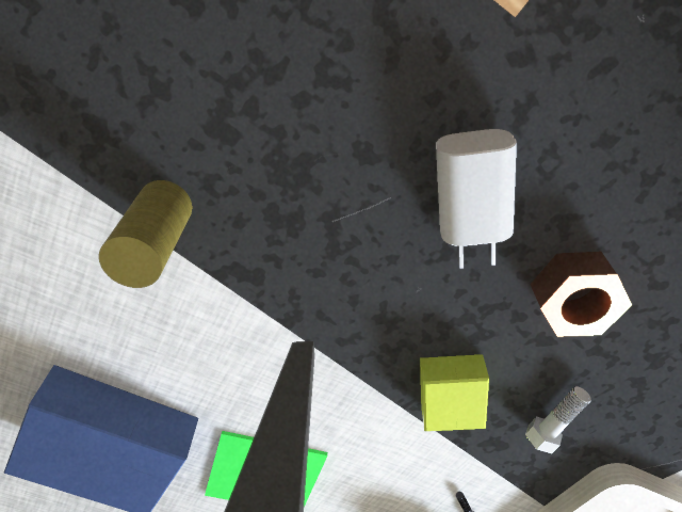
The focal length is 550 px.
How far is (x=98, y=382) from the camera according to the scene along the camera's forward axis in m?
0.280

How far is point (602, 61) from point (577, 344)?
133mm

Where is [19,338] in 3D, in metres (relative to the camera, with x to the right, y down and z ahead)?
(-0.157, 0.040, 0.266)

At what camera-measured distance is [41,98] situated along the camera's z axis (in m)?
0.199

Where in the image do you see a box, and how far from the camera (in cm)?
(100,442), 26.7 cm

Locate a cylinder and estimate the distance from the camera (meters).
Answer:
(146,235), 0.186 meters

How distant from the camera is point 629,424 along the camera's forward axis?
0.958 feet

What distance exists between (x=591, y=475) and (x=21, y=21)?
1.148 feet

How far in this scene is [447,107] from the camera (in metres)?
0.198

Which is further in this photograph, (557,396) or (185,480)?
(185,480)

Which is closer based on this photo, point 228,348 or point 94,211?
point 94,211

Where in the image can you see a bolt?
(556, 420)

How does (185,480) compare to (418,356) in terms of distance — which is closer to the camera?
(418,356)

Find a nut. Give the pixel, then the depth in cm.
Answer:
[586,307], 23.9 cm

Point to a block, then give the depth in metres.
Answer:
(454,393), 0.256 metres

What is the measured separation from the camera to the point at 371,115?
20.0cm

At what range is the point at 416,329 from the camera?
0.845 feet

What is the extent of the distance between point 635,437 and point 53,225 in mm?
311

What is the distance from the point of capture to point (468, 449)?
0.307 m

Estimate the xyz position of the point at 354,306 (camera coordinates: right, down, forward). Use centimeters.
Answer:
(0.6, 2.3, 25.1)

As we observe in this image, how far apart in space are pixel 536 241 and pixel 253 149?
0.122m

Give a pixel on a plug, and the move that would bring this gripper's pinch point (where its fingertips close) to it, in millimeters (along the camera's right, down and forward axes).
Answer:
[476, 189], offset (4, -46, 60)

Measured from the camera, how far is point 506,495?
0.331 meters
